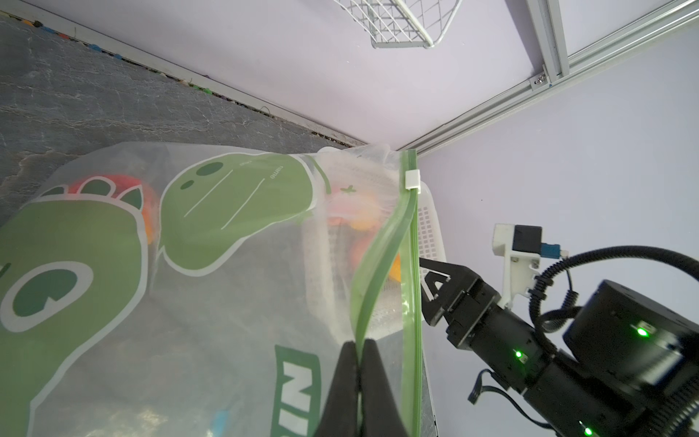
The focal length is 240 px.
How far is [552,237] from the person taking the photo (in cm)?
49.4

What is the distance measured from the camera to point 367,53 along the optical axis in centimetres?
39.9

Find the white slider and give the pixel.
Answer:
(412, 178)

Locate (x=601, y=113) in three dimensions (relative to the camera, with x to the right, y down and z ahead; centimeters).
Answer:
(46.0, -17.5, 45.0)

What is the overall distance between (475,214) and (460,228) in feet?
0.158

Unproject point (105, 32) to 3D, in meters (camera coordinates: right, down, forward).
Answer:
(-0.312, -0.215, 0.308)

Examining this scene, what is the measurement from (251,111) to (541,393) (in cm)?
48.0

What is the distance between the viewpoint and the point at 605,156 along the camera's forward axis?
0.446 meters

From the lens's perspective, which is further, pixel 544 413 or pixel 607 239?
pixel 607 239

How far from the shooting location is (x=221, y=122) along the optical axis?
37.0cm

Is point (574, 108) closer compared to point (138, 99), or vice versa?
point (138, 99)

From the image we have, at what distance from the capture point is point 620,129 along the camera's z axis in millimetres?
434

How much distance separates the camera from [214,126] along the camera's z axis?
14.25 inches

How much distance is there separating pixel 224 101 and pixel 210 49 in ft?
0.212

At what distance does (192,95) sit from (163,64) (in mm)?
47

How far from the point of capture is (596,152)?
45.4 centimetres

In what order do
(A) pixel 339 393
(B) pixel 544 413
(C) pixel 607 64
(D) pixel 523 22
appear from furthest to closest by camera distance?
(C) pixel 607 64, (D) pixel 523 22, (B) pixel 544 413, (A) pixel 339 393

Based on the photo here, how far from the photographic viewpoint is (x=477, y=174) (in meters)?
0.594
